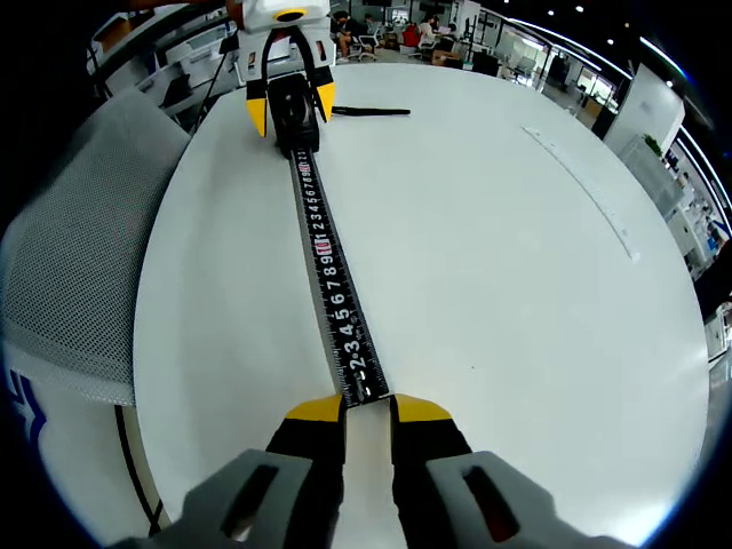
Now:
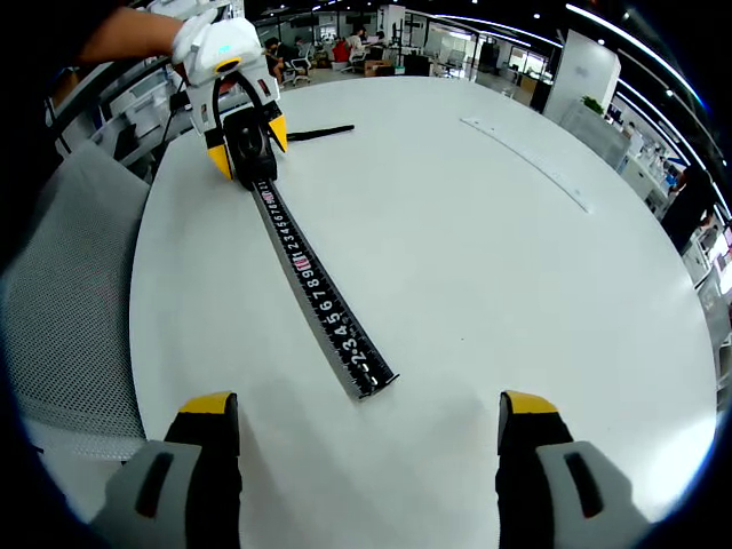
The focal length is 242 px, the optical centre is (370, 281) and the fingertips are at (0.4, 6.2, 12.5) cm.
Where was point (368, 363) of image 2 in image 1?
[366, 371]
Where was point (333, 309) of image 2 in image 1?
[344, 304]
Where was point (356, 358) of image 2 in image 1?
[355, 363]
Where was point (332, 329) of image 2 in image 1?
[337, 326]
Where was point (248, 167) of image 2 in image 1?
[289, 135]
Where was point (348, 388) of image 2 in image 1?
[339, 392]
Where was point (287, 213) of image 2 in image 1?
[321, 189]
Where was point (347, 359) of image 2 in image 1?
[345, 362]
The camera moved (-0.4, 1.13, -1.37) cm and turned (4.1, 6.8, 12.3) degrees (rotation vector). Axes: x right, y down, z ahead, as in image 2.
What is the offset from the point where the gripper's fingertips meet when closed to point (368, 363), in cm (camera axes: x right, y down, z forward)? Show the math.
Match in image 1: (366, 371)
Lens distortion: small
Corrected for the turn = (366, 371) rotated by (-4.1, -6.8, -12.3) degrees = (359, 393)
Shift in y = 393 − 363 = 30 px
Pixels from centre = 393 − 281 = 112 px
Depth = (focal length × move down − pixels from centre × move ahead) / shift = (242 × 1.13 − 112 × (-1.37)) / 30 = (273.46 − (-153.44)) / 30 = 426.9 / 30 = 14.2 cm
Right of the camera ≈ -0.1 cm
Down from the camera ≈ 5.0 cm
Offset = (right, down, depth) − fingertips = (-0.1, 5.0, 14.2) − (0.4, 6.2, 12.5) = (-0.5, -1.2, 1.7) cm
Would closing now pinch that exact spot? no
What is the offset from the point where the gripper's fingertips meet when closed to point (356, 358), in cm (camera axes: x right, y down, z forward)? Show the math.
Match in image 1: (355, 363)
Lens distortion: small
Corrected for the turn = (355, 363) rotated by (-4.1, -6.8, -12.3) degrees = (346, 388)
Shift in y = 388 − 358 = 30 px
Pixels from centre = 388 − 281 = 107 px
Depth = (focal length × move down − pixels from centre × move ahead) / shift = (242 × 1.13 − 107 × (-1.37)) / 30 = (273.46 − (-146.59)) / 30 = 420.05 / 30 = 14.0 cm
Right of the camera = (x − centre x) × depth / focal length = (356 − 370) × 14.0 / 242 = -0.8 cm
Down from the camera = (y − centre y) × depth / focal length = (358 − 281) × 14.0 / 242 = 4.5 cm
Offset = (right, down, depth) − fingertips = (-0.8, 4.5, 14.0) − (0.4, 6.2, 12.5) = (-1.2, -1.7, 1.5) cm
Would closing now pinch that exact spot? maybe
